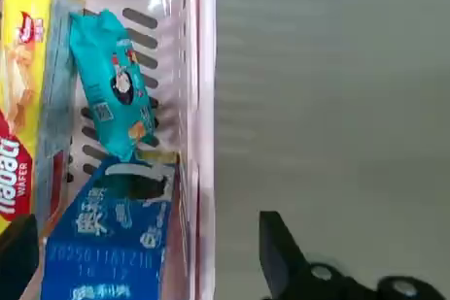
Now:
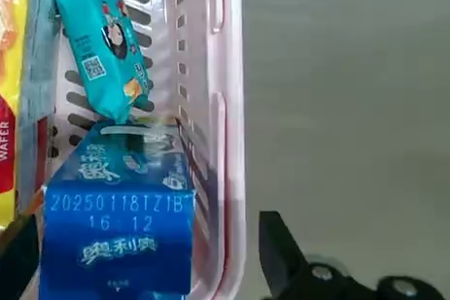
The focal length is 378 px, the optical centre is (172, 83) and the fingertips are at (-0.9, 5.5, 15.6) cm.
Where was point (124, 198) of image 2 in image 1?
[106, 253]
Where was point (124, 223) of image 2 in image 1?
[106, 273]
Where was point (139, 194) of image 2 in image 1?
[118, 250]
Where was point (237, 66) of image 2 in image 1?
[208, 142]
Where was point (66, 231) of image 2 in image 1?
[60, 276]
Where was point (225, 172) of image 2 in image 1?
[197, 227]
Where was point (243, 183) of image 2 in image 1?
[212, 238]
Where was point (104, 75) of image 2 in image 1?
[111, 119]
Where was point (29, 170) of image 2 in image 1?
[44, 200]
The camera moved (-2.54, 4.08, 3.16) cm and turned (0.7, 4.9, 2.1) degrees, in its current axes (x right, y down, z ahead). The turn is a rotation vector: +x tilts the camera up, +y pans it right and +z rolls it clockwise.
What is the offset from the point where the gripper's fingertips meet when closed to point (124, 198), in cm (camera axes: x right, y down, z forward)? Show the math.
Match in image 1: (106, 253)
Lens distortion: small
Corrected for the turn = (106, 253) rotated by (-0.7, -4.9, -2.1) degrees = (78, 265)
Shift in y = 265 - 198 = 67 px
Pixels from centre = 265 - 83 = 182 px
Depth = (focal length * move down - pixels from centre * move ahead) / shift = (378 * 4.08 - 182 * 3.16) / 67 = (1542.24 - 575.12) / 67 = 967.12 / 67 = 14.4 cm
Right of the camera = (x - centre x) * depth / focal length = (124 - 172) * 14.4 / 378 = -1.8 cm
Down from the camera = (y - centre y) * depth / focal length = (198 - 83) * 14.4 / 378 = 4.4 cm
Offset = (right, down, depth) - fingertips = (-1.8, 4.4, 14.4) - (-0.9, 5.5, 15.6) = (-0.9, -1.1, -1.2) cm
If I closed now, would that point be between the fingertips? maybe
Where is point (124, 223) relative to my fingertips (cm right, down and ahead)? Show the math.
Match in image 1: (106, 273)
Lens distortion: small
Corrected for the turn = (106, 273) rotated by (-0.7, -4.9, -2.1) degrees = (79, 285)
Shift in y = 285 - 223 = 62 px
Pixels from centre = 285 - 83 = 202 px
Depth = (focal length * move down - pixels from centre * move ahead) / shift = (378 * 4.08 - 202 * 3.16) / 62 = (1542.24 - 638.32) / 62 = 903.92 / 62 = 14.6 cm
Right of the camera = (x - centre x) * depth / focal length = (124 - 172) * 14.6 / 378 = -1.9 cm
Down from the camera = (y - centre y) * depth / focal length = (223 - 83) * 14.6 / 378 = 5.4 cm
Offset = (right, down, depth) - fingertips = (-1.9, 5.4, 14.6) - (-0.9, 5.5, 15.6) = (-1.0, -0.1, -1.0) cm
If I closed now, would that point be between the fingertips? yes
